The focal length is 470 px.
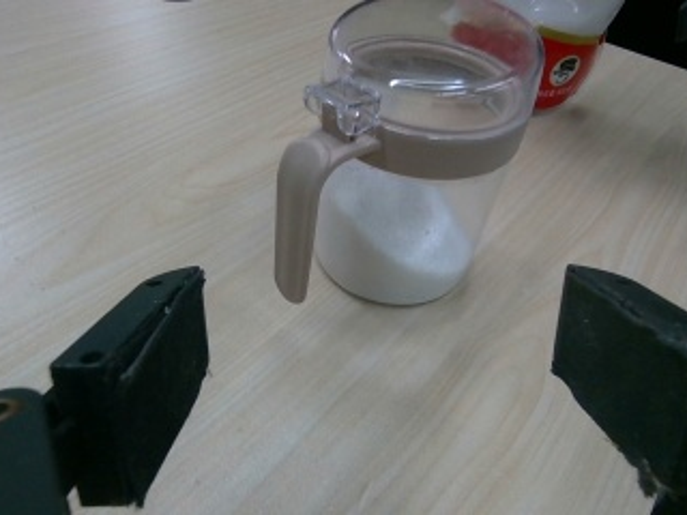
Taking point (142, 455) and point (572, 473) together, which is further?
point (572, 473)

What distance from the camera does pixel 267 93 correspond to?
34.3 cm

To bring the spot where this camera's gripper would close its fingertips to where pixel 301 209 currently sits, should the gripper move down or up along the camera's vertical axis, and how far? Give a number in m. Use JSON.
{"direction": "up", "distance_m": 0.024}

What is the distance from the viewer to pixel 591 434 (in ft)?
0.60

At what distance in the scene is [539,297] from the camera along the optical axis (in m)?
0.23

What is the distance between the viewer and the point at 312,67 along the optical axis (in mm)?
377

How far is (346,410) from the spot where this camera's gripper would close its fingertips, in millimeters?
87

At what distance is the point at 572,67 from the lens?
32.0 cm

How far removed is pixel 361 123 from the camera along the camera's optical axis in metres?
0.15

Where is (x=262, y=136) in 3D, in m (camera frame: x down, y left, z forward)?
(-0.079, 0.053, 0.304)

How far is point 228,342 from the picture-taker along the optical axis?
199 mm

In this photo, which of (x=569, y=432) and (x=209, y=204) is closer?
(x=569, y=432)

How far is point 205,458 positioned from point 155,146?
197mm

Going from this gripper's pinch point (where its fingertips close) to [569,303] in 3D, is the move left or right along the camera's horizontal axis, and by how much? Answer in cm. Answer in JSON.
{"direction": "right", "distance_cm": 3.4}

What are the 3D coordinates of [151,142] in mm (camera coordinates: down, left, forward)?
(-71, 119, 289)

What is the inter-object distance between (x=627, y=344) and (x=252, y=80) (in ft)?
1.11

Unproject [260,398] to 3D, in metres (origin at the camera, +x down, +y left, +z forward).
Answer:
(0.055, 0.033, 0.183)

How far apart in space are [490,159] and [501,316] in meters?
0.09

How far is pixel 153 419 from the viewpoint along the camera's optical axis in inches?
2.93

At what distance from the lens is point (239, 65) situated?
1.211 feet

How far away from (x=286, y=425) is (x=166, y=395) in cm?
10.6

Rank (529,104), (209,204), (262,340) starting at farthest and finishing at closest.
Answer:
(209,204), (262,340), (529,104)

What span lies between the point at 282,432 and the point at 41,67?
0.33 m

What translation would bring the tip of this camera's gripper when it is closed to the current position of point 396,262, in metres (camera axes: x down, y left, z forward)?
(-0.005, -0.012, 0.085)

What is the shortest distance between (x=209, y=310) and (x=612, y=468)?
0.574 feet

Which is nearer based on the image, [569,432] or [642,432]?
[642,432]

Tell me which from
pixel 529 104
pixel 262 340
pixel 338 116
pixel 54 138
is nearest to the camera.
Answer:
pixel 338 116
